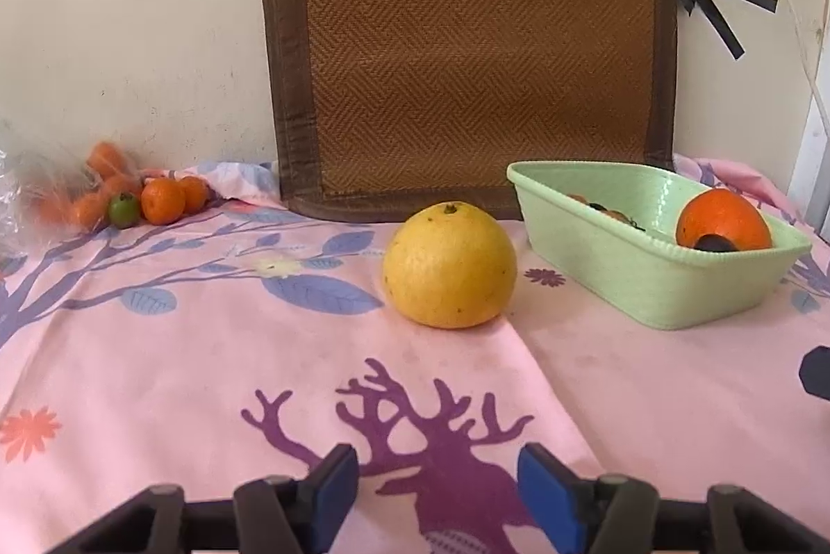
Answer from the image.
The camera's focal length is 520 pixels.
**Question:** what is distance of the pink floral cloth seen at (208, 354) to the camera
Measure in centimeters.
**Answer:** 21.8 centimeters.

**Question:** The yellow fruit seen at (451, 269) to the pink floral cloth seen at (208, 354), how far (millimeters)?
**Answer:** 116 millimeters.

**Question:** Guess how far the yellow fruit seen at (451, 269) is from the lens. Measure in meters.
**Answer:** 0.225 meters.

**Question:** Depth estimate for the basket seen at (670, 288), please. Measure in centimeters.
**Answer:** 24.5 centimeters.

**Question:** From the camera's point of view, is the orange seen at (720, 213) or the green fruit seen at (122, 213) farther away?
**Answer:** The green fruit.

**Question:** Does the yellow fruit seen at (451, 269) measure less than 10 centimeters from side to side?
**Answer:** Yep.

